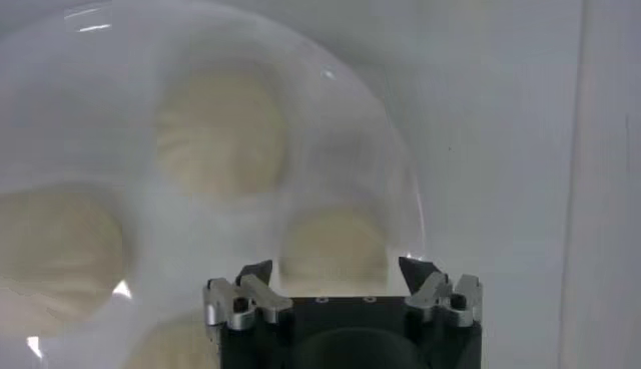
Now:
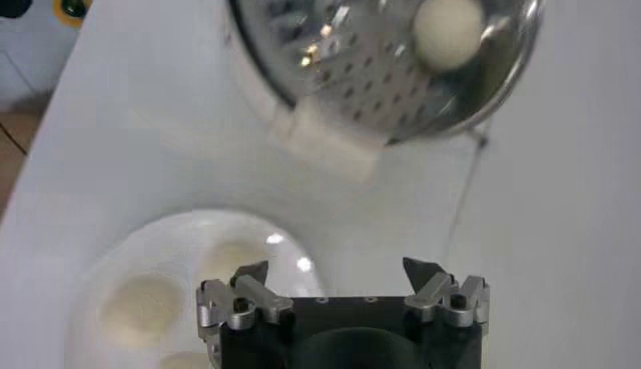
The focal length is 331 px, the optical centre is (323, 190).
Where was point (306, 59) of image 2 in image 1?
out of view
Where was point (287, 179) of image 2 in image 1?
out of view
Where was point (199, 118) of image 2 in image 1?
out of view
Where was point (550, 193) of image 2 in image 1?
out of view
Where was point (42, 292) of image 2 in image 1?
out of view
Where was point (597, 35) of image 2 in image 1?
out of view
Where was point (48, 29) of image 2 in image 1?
out of view
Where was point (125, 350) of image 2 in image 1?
[55, 336]
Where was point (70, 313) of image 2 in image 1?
out of view
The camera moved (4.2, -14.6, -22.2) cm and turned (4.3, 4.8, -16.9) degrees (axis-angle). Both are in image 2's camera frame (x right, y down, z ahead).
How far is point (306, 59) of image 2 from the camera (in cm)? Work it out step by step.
Match in image 1: out of view, so can't triangulate
Estimated depth ≈ 31.0 cm
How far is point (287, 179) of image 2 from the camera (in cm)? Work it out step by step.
Match in image 1: out of view, so can't triangulate
Estimated depth ≈ 46.2 cm
